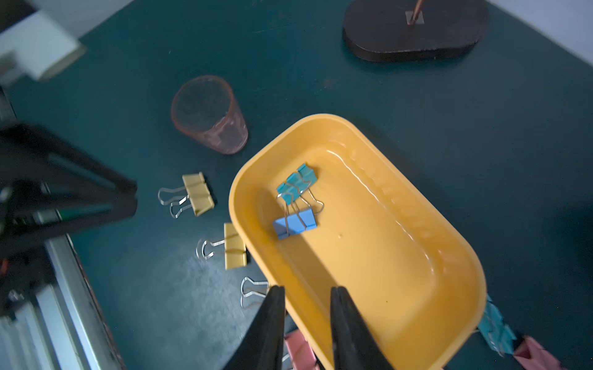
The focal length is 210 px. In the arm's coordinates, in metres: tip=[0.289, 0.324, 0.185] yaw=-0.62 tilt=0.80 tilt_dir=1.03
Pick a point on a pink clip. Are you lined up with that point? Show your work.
Pink clip: at (532, 356)
Spot straight below the gripper: (313, 273)
Gap right in the image ≈ 0.220 m
Gap up in the image ≈ -0.071 m
Image right, in the arm's axes = (cos(yaw), sin(yaw)) = (cos(-0.62), sin(-0.62)) = (0.814, -0.581)
Image up, in the arm's axes = (-sin(yaw), cos(yaw)) = (0.581, 0.814)
Move = gap right × image right + gap up × image up = 0.220 × (0.814, -0.581) + (-0.071) × (0.581, 0.814) = (0.138, -0.186) m
Goal = tip + move = (0.289, 0.324) + (0.138, -0.186) = (0.427, 0.138) m
Distance to move = √(0.138² + (-0.186)²) = 0.232 m
Lined up (within 0.02 m)? 0.232 ≥ 0.02, so no
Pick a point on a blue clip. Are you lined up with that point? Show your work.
Blue clip: at (497, 333)
Spot straight below the gripper: (313, 273)
Gap right in the image ≈ 0.194 m
Gap up in the image ≈ -0.053 m
Image right, in the arm's axes = (cos(yaw), sin(yaw)) = (cos(-0.62), sin(-0.62)) = (0.814, -0.581)
Image up, in the arm's axes = (-sin(yaw), cos(yaw)) = (0.581, 0.814)
Move = gap right × image right + gap up × image up = 0.194 × (0.814, -0.581) + (-0.053) × (0.581, 0.814) = (0.127, -0.156) m
Goal = tip + move = (0.289, 0.324) + (0.127, -0.156) = (0.416, 0.168) m
Distance to move = √(0.127² + (-0.156)²) = 0.201 m
Lined up (within 0.02 m)? 0.201 ≥ 0.02, so no
